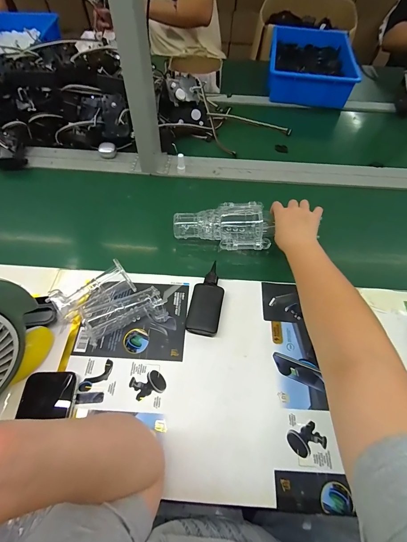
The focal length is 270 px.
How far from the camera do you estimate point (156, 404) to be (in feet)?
1.35

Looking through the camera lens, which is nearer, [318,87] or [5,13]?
[318,87]

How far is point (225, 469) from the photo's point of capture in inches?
14.84

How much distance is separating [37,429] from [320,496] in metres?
0.38

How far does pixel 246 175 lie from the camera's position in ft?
2.33

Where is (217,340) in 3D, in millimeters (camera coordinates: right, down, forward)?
(24, 119, 467)

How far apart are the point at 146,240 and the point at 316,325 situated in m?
0.59

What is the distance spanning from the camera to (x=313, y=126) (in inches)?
38.38

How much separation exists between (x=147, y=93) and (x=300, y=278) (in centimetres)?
47.5

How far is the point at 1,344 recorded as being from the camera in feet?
1.18

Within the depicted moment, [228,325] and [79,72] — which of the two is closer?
[228,325]

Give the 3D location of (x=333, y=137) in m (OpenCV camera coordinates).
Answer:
(0.471, -0.482, 0.985)

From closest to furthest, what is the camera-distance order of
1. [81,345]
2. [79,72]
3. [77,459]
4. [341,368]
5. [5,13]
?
[77,459] → [341,368] → [81,345] → [79,72] → [5,13]

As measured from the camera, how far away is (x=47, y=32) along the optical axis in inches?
38.59

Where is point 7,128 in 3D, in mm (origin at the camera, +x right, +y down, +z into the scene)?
(-502, -366, 699)

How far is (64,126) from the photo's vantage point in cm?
72.2

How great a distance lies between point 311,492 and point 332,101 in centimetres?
104.1

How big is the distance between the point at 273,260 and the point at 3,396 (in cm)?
52.4

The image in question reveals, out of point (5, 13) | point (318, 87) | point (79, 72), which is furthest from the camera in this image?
point (5, 13)

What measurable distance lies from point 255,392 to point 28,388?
378 millimetres

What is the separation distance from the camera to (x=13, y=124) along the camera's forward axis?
2.313 feet

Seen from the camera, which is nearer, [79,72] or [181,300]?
[181,300]

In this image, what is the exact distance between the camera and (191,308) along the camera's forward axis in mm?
480
